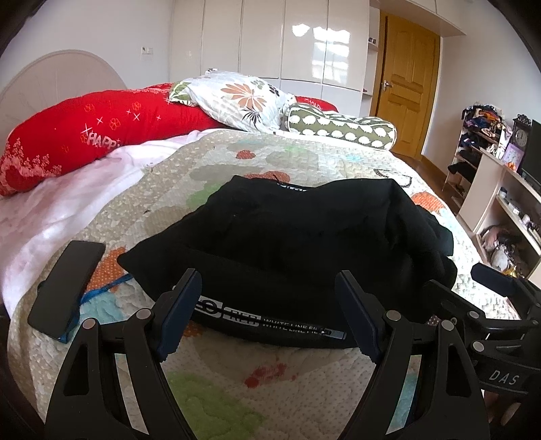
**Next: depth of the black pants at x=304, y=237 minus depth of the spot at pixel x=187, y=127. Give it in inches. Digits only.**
-15.8

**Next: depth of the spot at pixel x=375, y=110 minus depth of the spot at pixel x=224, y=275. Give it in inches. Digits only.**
81.5

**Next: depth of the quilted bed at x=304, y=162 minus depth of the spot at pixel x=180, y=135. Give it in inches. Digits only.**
-7.1

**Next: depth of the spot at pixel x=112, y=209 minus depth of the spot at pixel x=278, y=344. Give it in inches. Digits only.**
5.6

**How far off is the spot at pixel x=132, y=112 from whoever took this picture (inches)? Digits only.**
19.4

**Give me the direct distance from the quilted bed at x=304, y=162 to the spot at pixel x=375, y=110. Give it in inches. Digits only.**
102.2

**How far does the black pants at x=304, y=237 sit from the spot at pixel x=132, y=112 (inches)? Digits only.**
25.7

